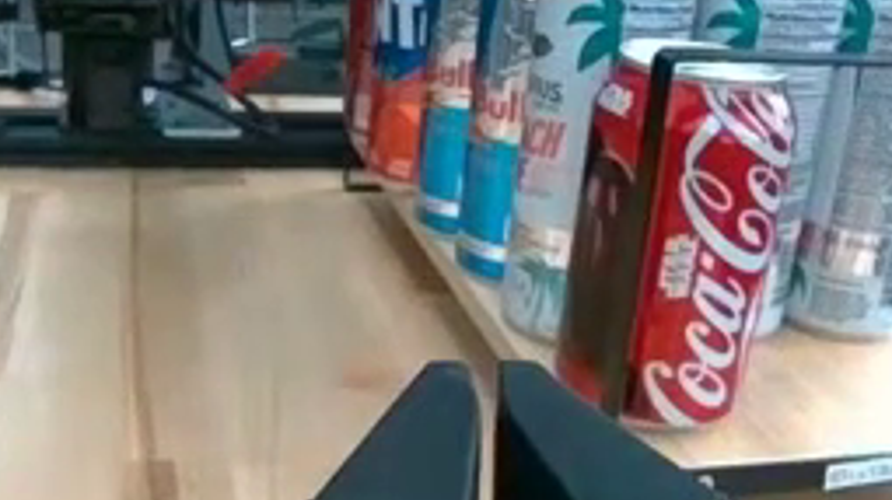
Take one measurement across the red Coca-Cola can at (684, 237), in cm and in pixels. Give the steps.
True span ≈ 12.1 cm
Edge pixels: (656, 426), (711, 63)
Span in pixels = √((711 - 656)² + (426 - 63)²) = 367 px
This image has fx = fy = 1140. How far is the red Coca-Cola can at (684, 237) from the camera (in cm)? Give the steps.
Depth = focal length × true span / span in pixels = 1140 × 12.1 / 367 = 37.6 cm
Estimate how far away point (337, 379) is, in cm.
49.9
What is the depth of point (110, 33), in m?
0.700
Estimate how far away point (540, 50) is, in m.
0.413
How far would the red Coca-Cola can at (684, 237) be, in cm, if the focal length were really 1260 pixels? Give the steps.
Depth = focal length × true span / span in pixels = 1260 × 12.1 / 367 = 41.5 cm
